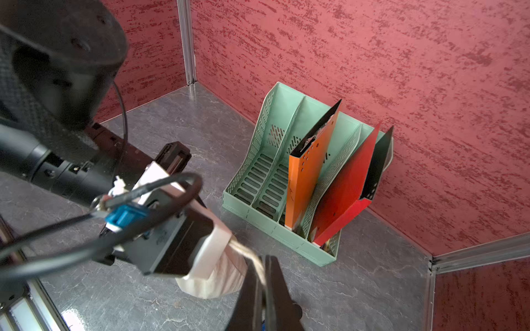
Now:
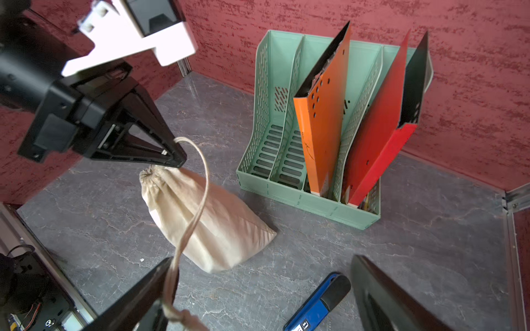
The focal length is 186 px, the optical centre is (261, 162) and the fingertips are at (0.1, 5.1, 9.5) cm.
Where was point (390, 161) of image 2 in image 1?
[350, 220]
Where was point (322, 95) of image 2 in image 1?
[310, 155]
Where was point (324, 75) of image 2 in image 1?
[315, 141]
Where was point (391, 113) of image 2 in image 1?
[357, 184]
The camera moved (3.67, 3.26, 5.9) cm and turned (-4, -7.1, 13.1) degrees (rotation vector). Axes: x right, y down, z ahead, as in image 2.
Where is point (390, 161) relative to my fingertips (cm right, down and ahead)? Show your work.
Match in image 1: (350, 220)
Lens distortion: small, but non-square pixels can throw off triangulation
Depth ≈ 26.3 cm
Right of the camera = (x - centre x) × depth / focal length = (390 - 261) × 26.3 / 186 = 18.2 cm
Down from the camera = (y - centre y) × depth / focal length = (161 - 162) × 26.3 / 186 = -0.1 cm
From the fingertips = (right, down, depth) - fingertips = (18.2, -0.1, 26.3) - (0.1, 5.1, 9.5) = (18.1, -5.2, 16.8) cm
Is that point where the fingertips would close? no
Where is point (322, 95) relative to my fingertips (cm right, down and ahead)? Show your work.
Match in image 1: (310, 155)
Lens distortion: small, but non-square pixels can throw off triangulation
Depth ≈ 27.8 cm
Right of the camera ≈ 9.0 cm
Down from the camera ≈ -9.4 cm
From the fingertips = (right, down, depth) - fingertips = (9.0, -9.4, 27.8) - (0.1, 5.1, 9.5) = (8.9, -14.5, 18.3) cm
Is that point where the fingertips would close? no
